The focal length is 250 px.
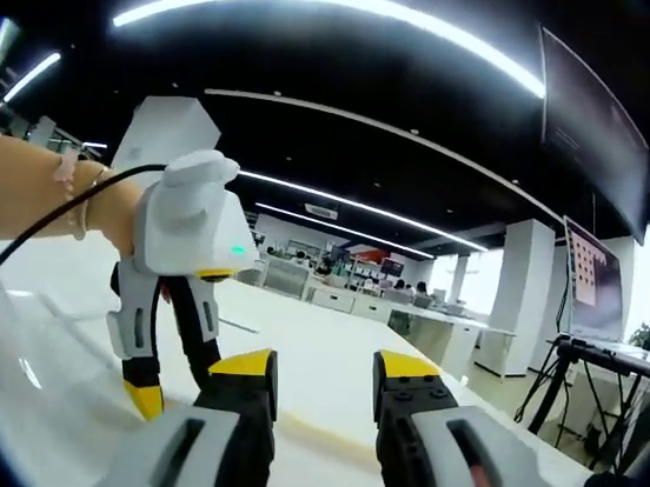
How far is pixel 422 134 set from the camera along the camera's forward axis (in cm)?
260.5

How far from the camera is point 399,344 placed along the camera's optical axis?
735mm

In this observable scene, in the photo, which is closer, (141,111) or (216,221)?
(216,221)

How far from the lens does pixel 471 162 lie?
2651 millimetres

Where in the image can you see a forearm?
(18, 200)

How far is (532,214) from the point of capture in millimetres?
3232

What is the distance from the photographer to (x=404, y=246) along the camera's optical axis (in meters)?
4.851

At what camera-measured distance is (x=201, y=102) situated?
2.947 metres

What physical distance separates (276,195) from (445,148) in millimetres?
3286

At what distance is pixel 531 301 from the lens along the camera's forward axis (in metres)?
2.992

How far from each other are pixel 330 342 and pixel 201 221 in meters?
0.512

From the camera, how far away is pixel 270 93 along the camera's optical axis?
256.3cm

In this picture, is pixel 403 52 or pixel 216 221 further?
pixel 403 52

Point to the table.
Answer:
(41,405)

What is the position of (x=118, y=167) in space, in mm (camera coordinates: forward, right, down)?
(2517, -2966, -1102)

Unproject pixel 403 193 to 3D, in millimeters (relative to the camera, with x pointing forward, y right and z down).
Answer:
(4270, 1413, -904)

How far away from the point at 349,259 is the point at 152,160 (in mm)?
3765

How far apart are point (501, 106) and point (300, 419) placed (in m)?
2.739

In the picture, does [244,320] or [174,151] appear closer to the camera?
[244,320]
